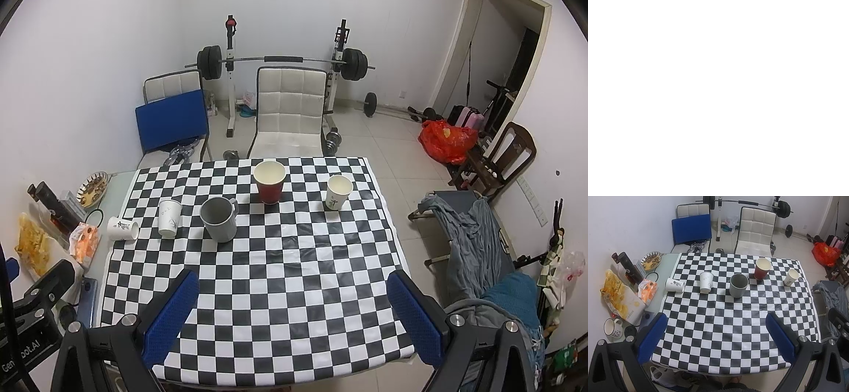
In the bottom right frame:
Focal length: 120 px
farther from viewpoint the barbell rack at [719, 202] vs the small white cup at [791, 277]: the barbell rack
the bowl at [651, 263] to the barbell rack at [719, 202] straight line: 1.672 m
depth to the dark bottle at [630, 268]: 0.509 m
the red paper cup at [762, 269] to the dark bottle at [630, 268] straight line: 0.695 m
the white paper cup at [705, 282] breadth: 0.066 m
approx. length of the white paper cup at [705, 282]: 0.114 m
